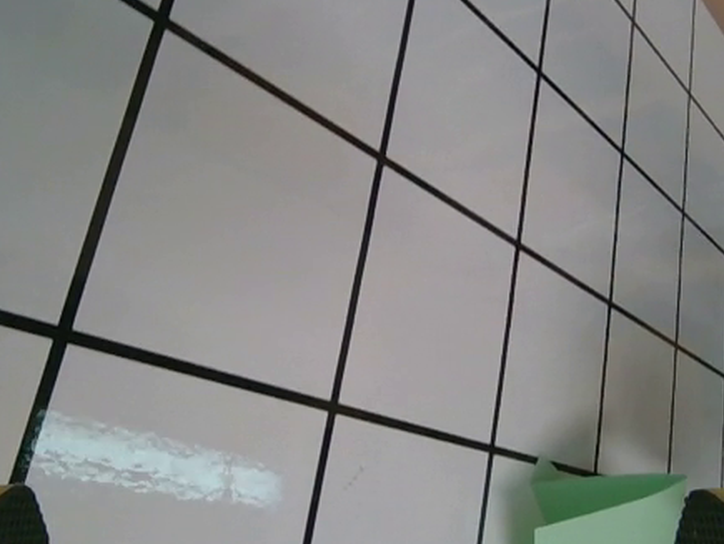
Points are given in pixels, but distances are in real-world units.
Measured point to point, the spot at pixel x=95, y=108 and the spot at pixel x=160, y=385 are 8.2 cm apart.
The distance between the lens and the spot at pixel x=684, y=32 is 51.5 cm.
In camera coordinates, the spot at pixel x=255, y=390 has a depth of 21.5 cm.
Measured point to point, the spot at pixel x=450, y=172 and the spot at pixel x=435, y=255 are 4.0 cm apart.
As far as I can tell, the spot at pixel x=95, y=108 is 18.5 cm from the camera.
